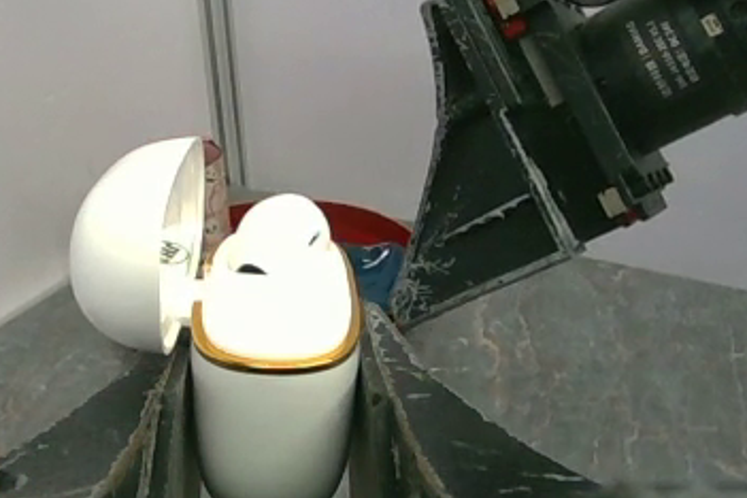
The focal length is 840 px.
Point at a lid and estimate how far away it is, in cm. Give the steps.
Location: (139, 222)
Endpoints: (74, 234), (201, 247)
Size in the image = sqrt((201 - 74)**2 + (247 - 234)**2) = 128 px
Actual size ~ 2.0 cm
Distance from the camera = focal length * actual size / size in the image = 840 * 2.0 / 128 = 13.1 cm
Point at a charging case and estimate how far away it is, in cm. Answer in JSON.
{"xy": [271, 313], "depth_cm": 11.2}
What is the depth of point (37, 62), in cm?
80.0
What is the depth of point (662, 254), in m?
0.804
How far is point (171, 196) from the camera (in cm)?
12.7
